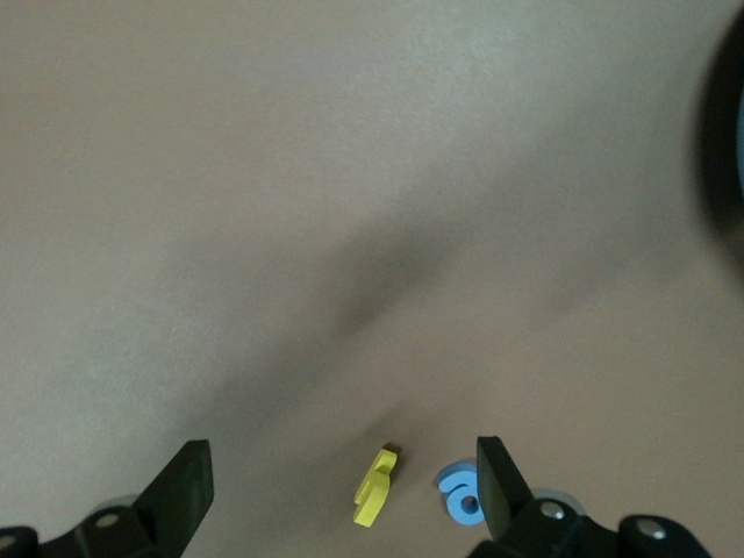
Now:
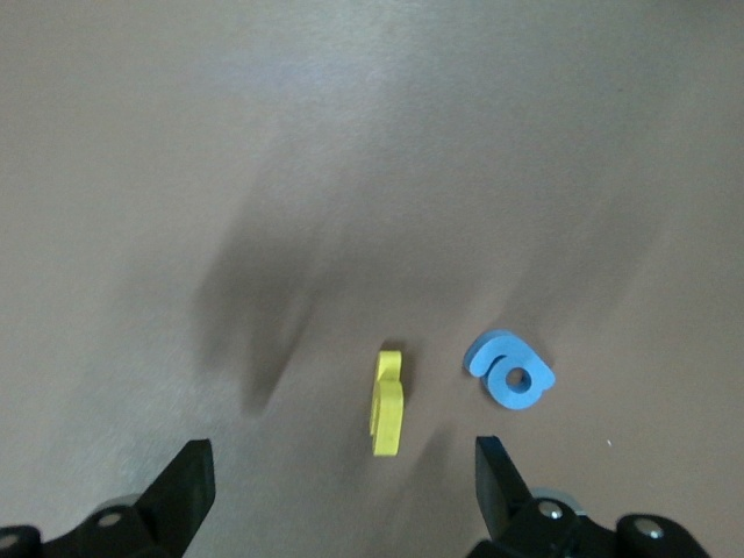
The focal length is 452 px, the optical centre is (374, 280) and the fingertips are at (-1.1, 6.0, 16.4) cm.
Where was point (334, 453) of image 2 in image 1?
[324, 505]
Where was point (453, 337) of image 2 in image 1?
[436, 458]
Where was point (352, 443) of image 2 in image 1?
[339, 503]
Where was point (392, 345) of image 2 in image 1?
[392, 448]
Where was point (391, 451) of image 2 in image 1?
[366, 524]
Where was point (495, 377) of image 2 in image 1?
[454, 497]
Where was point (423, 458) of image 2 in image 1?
[388, 540]
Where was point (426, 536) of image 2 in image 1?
out of view
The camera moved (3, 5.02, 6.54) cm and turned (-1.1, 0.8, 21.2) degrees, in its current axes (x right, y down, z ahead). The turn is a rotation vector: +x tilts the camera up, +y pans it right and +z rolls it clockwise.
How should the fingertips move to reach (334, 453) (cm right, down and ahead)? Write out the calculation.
Same point in image 1: (324, 505)
Lens distortion: small
Corrected for the turn = (324, 505) rotated by (1.1, -0.8, -21.2) degrees = (401, 498)
Parallax in x = 401 - 334 = 67 px
Pixels from centre = 401 - 374 = 27 px
Depth = (focal length · move right - pixels from centre · move ahead) / parallax = (452 · 3 - 27 · 6.54) / 67 = (1356 - 176.58) / 67 = 1179.42 / 67 = 17.6 cm
Right of the camera = (x - centre x) · depth / focal length = (334 - 374) · 17.6 / 452 = -1.6 cm
Down from the camera = (y - centre y) · depth / focal length = (453 - 280) · 17.6 / 452 = 6.7 cm
From the fingertips = (right, down, depth) - fingertips = (-1.6, 6.7, 17.6) - (-1.1, 6.0, 16.4) = (-0.5, 0.7, 1.2) cm
Would the fingertips close on that exact spot? maybe
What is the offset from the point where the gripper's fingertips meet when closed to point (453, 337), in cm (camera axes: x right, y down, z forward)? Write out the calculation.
Same point in image 1: (436, 458)
Lens distortion: small
Corrected for the turn = (436, 458) rotated by (1.1, -0.8, -21.2) degrees = (487, 415)
Parallax in y = 415 - 337 = 78 px
Pixels from centre = 415 - 280 = 135 px
Depth = (focal length · move down - pixels from centre · move ahead) / parallax = (452 · 5.02 - 135 · 6.54) / 78 = (2269.04 - 882.9) / 78 = 1386.14 / 78 = 17.8 cm
Right of the camera = (x - centre x) · depth / focal length = (453 - 374) · 17.8 / 452 = 3.1 cm
Down from the camera = (y - centre y) · depth / focal length = (337 - 280) · 17.8 / 452 = 2.2 cm
From the fingertips = (right, down, depth) - fingertips = (3.1, 2.2, 17.8) - (-1.1, 6.0, 16.4) = (4.2, -3.8, 1.4) cm
Would the fingertips close on that exact spot? no
